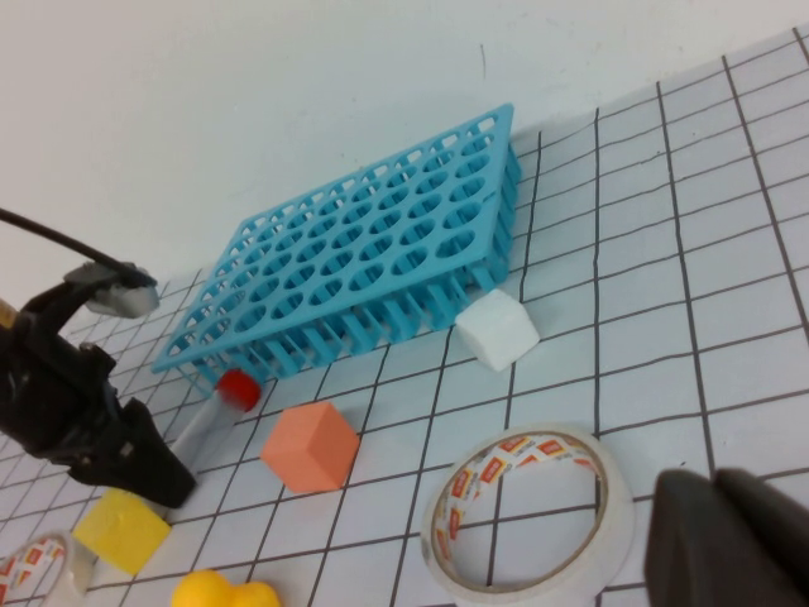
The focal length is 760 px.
The depth of the red cap at (240, 391) relative to the tape roll at (574, 582), from the camera's perspective: farther.
Answer: to be horizontally centred in the photo, the red cap at (240, 391) moves right.
Which way the red cap at (240, 391) moves to reach the tape roll at (574, 582), left or right in the image: right.
The way the red cap at (240, 391) must go, vertically in the frame, to land at the tape roll at (574, 582) is down.
